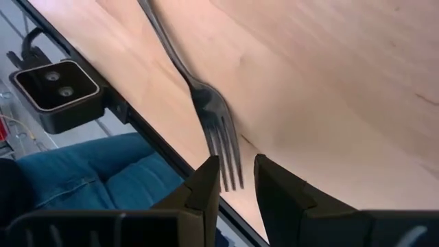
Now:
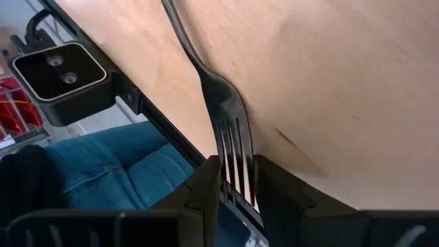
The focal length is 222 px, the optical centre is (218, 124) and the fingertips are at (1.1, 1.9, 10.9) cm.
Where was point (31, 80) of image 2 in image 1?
[31, 93]
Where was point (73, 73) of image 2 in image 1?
[69, 87]
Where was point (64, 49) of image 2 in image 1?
[60, 66]
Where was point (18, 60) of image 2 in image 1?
[18, 75]
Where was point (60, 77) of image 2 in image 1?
[57, 91]
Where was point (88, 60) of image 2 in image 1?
[82, 76]
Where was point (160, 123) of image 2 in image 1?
[146, 131]
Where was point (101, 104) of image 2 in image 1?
[93, 114]
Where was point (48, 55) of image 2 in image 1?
[45, 71]
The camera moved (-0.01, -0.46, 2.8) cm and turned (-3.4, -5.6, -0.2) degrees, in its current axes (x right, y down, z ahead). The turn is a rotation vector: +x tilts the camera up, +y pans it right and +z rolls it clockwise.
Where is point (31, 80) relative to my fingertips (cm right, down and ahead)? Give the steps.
Same point in image 1: (31, 93)
Lens distortion: small
Without the rotation = (31, 93) rotated by (3.4, 5.6, 0.2) degrees = (64, 82)
Shift in x = 64 - 31 = 33 px
Pixels from centre = 64 - 218 = -154 px
Depth = (focal length × move right - pixels from centre × move ahead) / shift = (222 × (-0.01) - (-154) × 2.8) / 33 = (-2.22 - (-431.2)) / 33 = 428.98 / 33 = 13.0 cm
Right of the camera ≈ -11.1 cm
Down from the camera ≈ -2.6 cm
From the fingertips = (right, down, depth) - fingertips = (-11.1, -2.6, 13.0) - (1.1, 1.9, 10.9) = (-12.2, -4.5, 2.1) cm
Between the fingers? no
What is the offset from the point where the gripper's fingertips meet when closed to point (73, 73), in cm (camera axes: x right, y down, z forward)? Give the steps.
Same point in image 1: (69, 87)
Lens distortion: small
Without the rotation = (69, 87) rotated by (3.4, 5.6, 0.2) degrees = (97, 75)
Shift in x = 97 - 73 = 24 px
Pixels from centre = 97 - 218 = -121 px
Depth = (focal length × move right - pixels from centre × move ahead) / shift = (222 × (-0.01) - (-121) × 2.8) / 24 = (-2.22 - (-338.8)) / 24 = 336.58 / 24 = 14.0 cm
Right of the camera = (x - centre x) × depth / focal length = (73 - 218) × 14.0 / 222 = -9.1 cm
Down from the camera = (y - centre y) × depth / focal length = (73 - 124) × 14.0 / 222 = -3.2 cm
From the fingertips = (right, down, depth) - fingertips = (-9.1, -3.2, 14.0) - (1.1, 1.9, 10.9) = (-10.2, -5.1, 3.1) cm
Between the fingers? no
